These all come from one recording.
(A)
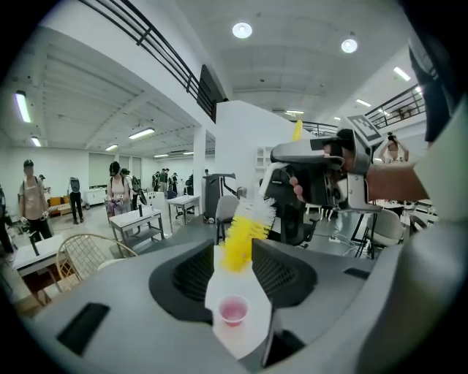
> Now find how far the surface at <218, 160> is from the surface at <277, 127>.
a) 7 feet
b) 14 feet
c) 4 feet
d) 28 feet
a)
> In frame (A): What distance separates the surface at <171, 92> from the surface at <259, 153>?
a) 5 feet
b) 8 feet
b)
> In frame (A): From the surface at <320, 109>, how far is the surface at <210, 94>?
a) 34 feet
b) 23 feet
b)
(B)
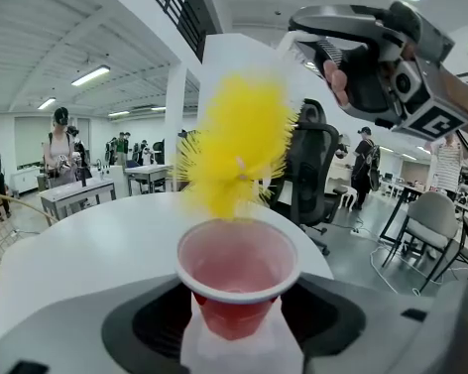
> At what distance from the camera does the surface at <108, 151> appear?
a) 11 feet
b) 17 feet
b)
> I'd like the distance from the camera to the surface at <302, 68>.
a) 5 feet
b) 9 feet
b)
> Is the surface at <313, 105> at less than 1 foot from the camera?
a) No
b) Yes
a)
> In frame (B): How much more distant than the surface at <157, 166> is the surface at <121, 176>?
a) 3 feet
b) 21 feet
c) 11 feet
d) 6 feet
d)
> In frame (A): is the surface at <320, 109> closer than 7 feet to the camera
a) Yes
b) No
b)
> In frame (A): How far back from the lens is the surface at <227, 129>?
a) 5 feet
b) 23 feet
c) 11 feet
c)
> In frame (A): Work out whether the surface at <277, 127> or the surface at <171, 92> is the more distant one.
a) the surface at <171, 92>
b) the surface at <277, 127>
b)
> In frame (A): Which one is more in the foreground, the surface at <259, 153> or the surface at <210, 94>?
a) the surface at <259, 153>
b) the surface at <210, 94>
a)
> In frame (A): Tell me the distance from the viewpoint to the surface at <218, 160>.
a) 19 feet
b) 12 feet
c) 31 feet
b)
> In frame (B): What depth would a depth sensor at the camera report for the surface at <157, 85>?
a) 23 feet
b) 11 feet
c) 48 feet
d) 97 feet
b)
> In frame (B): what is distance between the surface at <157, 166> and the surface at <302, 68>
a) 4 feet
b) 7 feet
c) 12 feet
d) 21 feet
c)
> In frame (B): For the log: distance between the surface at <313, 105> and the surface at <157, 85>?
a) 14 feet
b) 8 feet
a)
